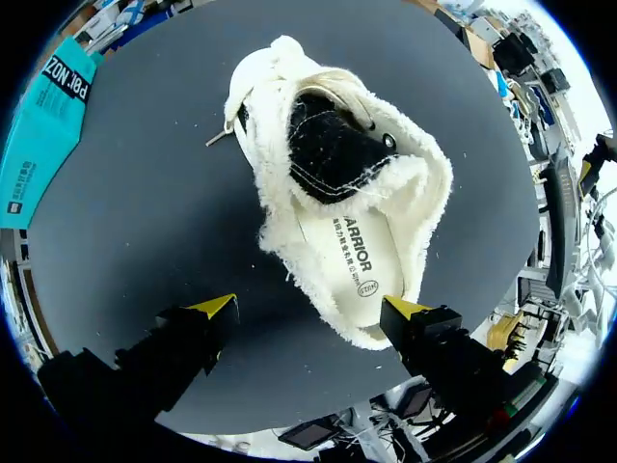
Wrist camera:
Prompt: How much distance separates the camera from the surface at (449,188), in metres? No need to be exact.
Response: 0.08m or so.

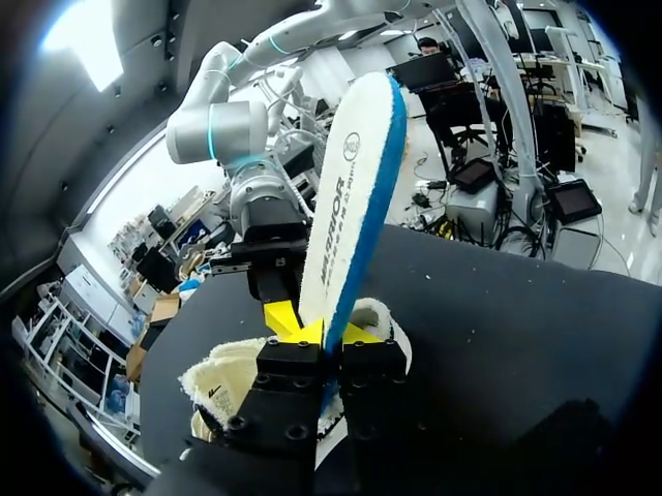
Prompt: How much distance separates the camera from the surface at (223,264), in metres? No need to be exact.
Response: 0.18m or so.

